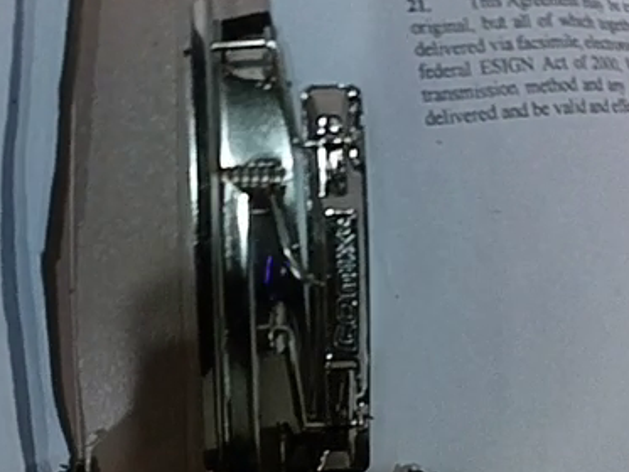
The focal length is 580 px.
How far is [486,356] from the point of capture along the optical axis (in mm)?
100

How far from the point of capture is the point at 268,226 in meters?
0.09

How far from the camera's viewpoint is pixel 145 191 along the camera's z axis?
0.314 ft

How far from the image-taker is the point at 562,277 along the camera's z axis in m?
0.10

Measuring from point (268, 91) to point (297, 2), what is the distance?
0.02 meters

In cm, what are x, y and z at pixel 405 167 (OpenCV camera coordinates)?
(1.6, -1.2, 9.9)

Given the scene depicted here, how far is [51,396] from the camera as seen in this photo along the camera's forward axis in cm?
9.3

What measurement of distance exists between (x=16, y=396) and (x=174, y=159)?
5.3 centimetres

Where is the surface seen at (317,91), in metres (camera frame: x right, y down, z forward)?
(0.001, -0.025, 0.098)

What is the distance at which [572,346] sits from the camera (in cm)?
10.2

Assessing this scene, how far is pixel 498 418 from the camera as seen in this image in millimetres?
101

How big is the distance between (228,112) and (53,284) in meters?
0.04

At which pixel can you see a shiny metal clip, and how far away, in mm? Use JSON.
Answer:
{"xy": [282, 314], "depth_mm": 93}

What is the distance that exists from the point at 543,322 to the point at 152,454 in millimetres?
75

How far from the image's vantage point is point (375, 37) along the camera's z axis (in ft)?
0.33
